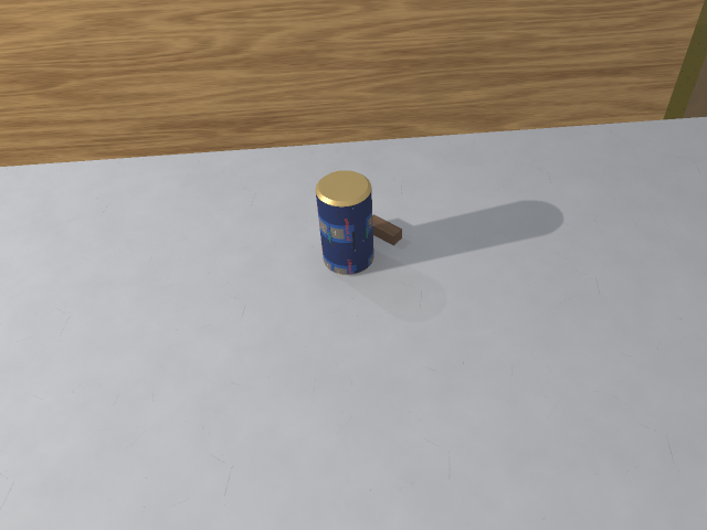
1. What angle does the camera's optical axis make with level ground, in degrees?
45°
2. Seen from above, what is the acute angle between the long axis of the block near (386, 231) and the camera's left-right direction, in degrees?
40°
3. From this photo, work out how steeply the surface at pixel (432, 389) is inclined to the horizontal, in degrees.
0°
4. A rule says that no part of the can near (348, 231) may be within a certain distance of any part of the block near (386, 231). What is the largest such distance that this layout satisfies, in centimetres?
2 centimetres
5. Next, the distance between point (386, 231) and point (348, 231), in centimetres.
10 centimetres
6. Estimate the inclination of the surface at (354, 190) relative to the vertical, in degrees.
90°
